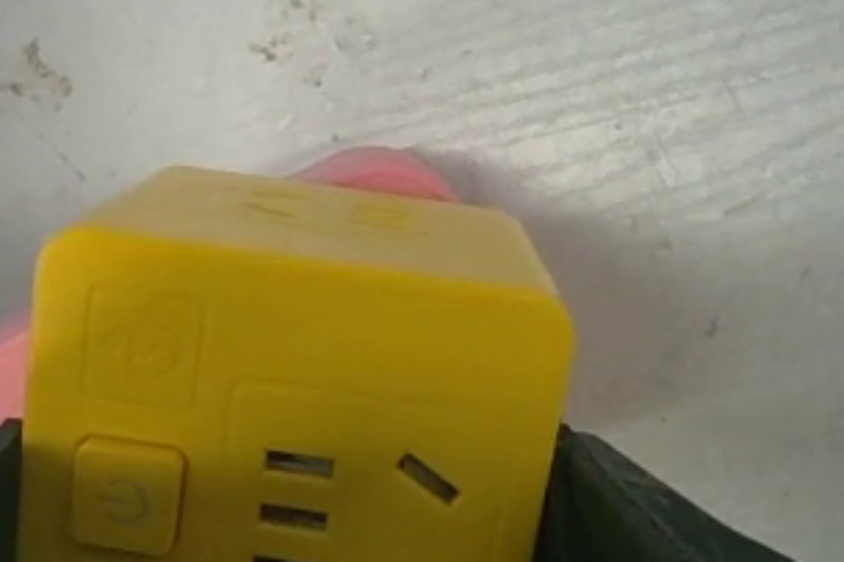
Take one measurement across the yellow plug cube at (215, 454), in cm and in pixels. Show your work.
Real size ≈ 5.7 cm
Opposite edges: (26, 427), (541, 501)
Size in the image = √((541 − 26)² + (501 − 427)²) = 520 px
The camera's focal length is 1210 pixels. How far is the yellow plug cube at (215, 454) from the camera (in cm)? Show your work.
Distance = focal length × real size / size in the image = 1210 × 5.7 / 520 = 13.3 cm
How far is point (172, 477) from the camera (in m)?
0.132
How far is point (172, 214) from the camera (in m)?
0.144
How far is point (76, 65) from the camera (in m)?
0.257
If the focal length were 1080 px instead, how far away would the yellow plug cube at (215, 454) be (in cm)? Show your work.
Distance = focal length × real size / size in the image = 1080 × 5.7 / 520 = 11.8 cm
